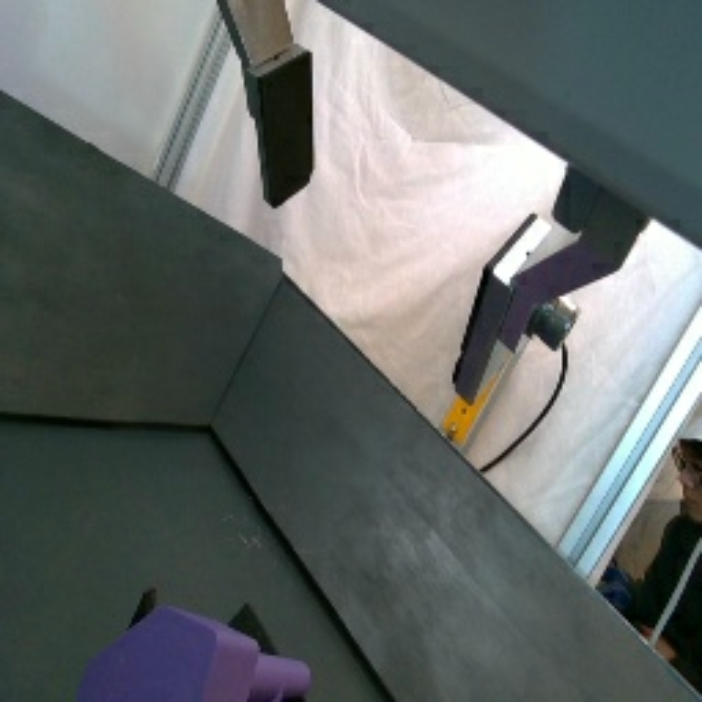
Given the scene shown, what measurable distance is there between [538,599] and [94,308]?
481 mm

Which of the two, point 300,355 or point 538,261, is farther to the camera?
point 300,355

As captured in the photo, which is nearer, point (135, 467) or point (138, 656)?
point (138, 656)

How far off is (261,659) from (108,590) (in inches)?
5.84

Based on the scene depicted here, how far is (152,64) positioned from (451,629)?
0.971 meters

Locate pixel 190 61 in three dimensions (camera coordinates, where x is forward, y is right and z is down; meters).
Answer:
(0.949, -0.339, -0.489)

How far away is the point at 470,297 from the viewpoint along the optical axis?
58.9 cm

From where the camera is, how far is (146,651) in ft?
0.508

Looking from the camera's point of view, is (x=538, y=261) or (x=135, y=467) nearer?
(x=538, y=261)

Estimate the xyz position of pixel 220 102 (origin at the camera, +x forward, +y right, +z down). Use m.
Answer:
(0.930, -0.266, -0.410)

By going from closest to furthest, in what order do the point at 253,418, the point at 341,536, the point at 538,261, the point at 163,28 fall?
the point at 538,261
the point at 341,536
the point at 253,418
the point at 163,28

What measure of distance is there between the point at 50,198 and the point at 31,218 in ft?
0.077

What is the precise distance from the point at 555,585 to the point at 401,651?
16.6 cm

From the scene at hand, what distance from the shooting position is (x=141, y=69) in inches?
35.32

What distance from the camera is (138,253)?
0.455 meters

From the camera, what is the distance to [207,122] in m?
0.936

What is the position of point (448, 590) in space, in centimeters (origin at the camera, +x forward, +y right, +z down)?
(42.1, 10.4, 17.5)

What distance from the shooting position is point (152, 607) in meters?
0.213

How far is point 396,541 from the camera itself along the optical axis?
0.445m

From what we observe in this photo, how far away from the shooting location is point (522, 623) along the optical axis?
406 mm

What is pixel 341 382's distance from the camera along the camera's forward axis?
1.825ft

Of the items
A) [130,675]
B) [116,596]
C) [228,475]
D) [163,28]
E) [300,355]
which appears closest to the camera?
[130,675]

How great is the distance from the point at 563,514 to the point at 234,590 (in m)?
0.392
